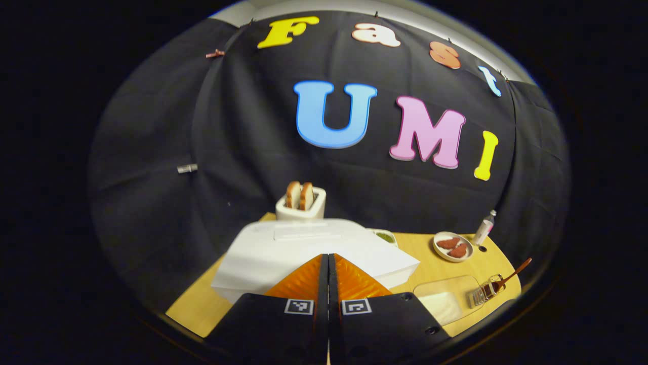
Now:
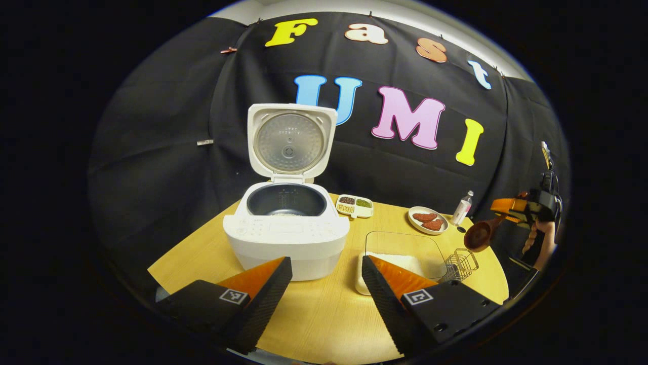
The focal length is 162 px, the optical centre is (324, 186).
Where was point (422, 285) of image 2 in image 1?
on the gripper
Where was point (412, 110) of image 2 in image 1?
[433, 125]
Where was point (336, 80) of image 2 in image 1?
[346, 88]
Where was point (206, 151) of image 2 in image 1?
[189, 180]
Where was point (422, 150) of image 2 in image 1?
[443, 170]
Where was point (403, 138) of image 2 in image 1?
[424, 158]
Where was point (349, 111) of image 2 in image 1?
[363, 127]
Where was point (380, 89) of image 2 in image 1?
[399, 99]
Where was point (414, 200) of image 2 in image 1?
[431, 222]
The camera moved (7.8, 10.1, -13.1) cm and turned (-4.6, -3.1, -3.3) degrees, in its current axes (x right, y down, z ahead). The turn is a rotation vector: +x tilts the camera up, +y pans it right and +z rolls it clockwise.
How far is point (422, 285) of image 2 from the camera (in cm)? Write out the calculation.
Same point in image 1: it moves with the camera, so can't triangulate
Depth by eye ≈ 7.6 cm
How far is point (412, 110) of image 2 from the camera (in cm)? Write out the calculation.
Same point in image 1: (433, 125)
Lens distortion: too large to triangulate
Depth by eye ≈ 58.5 cm
